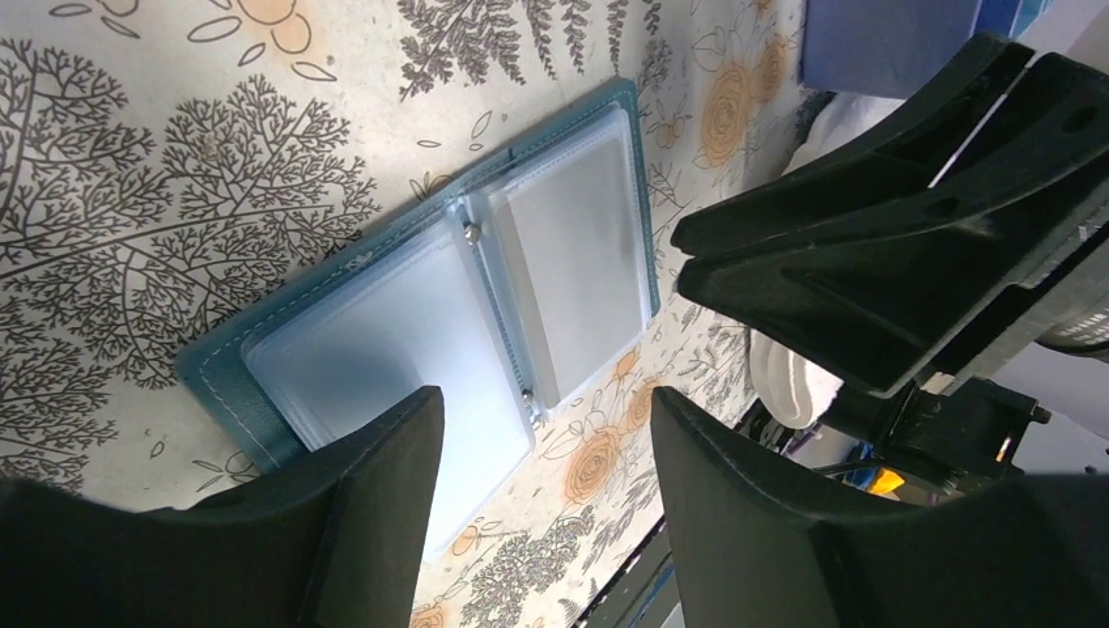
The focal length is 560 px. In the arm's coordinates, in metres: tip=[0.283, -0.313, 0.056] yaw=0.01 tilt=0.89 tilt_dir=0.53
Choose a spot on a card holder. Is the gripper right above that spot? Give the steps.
Card holder: at (491, 301)
Where the gripper would land: (466, 346)
Offset right in the picture ≈ 0.012 m
Offset up in the picture ≈ 0.011 m
Picture right, in the arm's axes = (cos(yaw), sin(yaw)) = (cos(0.01), sin(0.01)) = (1.000, 0.010)
Picture up, in the arm's axes = (-sin(yaw), cos(yaw)) = (-0.010, 1.000)
Move = offset right × picture right + offset up × picture up = 0.012 × (1.000, 0.010) + 0.011 × (-0.010, 1.000) = (0.012, 0.011) m
New position = tip + move = (0.283, -0.313) + (0.012, 0.011) = (0.295, -0.302) m
Distance to move = √(0.012² + 0.011²) = 0.016 m
Lined up (within 0.02 m)? 0.016 < 0.02, so yes
